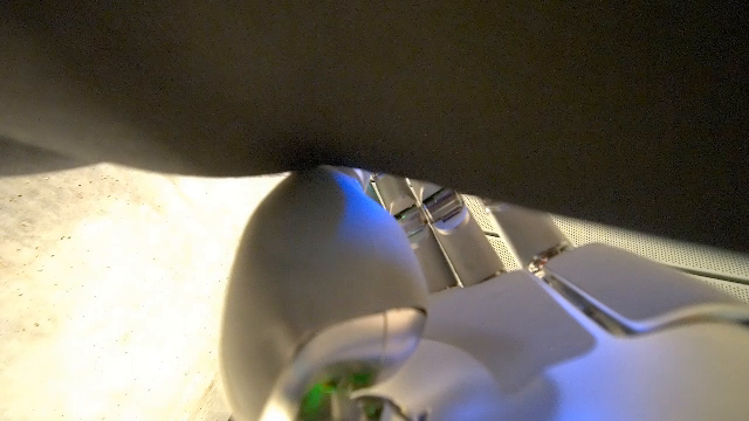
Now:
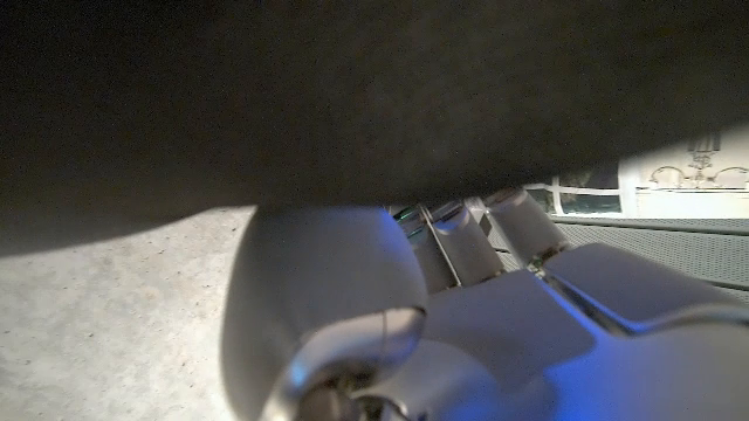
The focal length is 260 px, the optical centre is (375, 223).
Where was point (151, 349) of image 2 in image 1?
out of view
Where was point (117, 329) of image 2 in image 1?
out of view
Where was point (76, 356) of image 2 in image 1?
out of view
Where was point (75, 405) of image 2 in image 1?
out of view
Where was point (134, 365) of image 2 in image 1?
out of view
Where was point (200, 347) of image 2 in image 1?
out of view
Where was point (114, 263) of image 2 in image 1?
out of view
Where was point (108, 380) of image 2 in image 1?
out of view
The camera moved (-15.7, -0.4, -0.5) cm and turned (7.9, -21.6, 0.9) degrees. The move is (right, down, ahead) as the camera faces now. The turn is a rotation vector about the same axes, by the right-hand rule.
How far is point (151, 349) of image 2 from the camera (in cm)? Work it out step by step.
Match in image 1: out of view, so can't triangulate
Depth ~ 59.9 cm
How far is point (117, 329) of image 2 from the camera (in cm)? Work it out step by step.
Match in image 1: out of view, so can't triangulate
Depth ~ 55.9 cm
